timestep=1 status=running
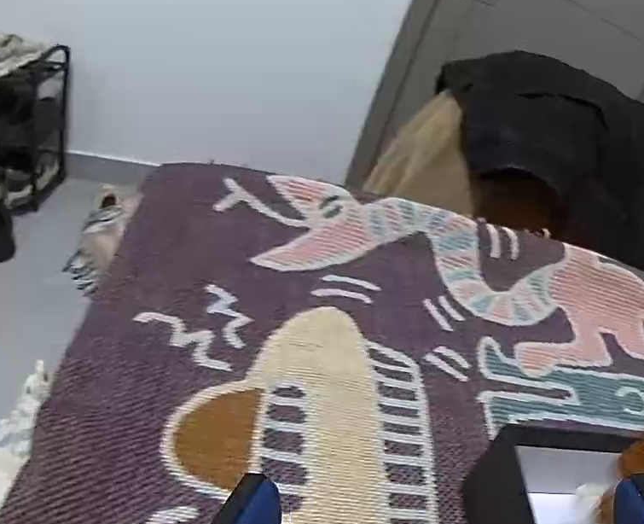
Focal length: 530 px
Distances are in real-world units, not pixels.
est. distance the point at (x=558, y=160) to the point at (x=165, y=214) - 46.1 cm
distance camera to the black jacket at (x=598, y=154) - 62.1 cm
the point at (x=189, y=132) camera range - 170.8 cm
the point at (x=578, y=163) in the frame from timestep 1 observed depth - 60.5 cm
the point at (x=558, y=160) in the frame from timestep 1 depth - 59.1 cm
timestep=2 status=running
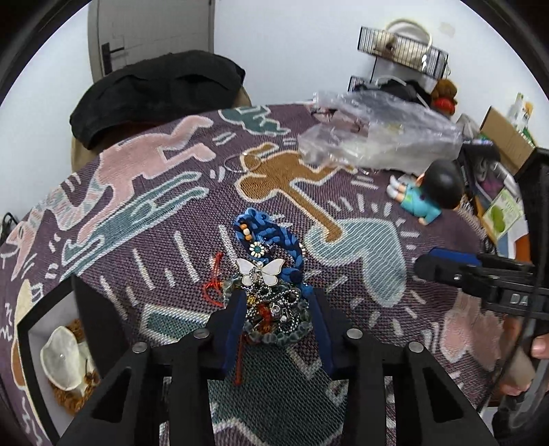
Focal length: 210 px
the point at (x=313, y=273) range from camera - 18.3 cm
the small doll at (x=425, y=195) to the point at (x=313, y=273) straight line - 17.6 cm
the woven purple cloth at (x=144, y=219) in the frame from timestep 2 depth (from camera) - 20.4 cm
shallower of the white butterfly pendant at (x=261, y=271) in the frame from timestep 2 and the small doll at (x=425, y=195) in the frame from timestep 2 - the white butterfly pendant
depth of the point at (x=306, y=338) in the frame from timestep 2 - 14.9 cm
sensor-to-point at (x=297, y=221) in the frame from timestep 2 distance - 21.8 cm
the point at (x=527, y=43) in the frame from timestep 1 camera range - 147.8 cm
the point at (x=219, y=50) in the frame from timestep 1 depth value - 154.6 cm
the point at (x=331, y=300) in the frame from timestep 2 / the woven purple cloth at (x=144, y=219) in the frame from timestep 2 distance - 21.1 cm
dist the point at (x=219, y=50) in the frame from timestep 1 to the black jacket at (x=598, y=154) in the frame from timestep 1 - 126.7 cm
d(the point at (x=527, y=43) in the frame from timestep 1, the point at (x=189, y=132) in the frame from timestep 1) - 112.3 cm
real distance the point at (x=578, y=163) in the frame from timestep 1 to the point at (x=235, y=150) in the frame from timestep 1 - 132.1 cm
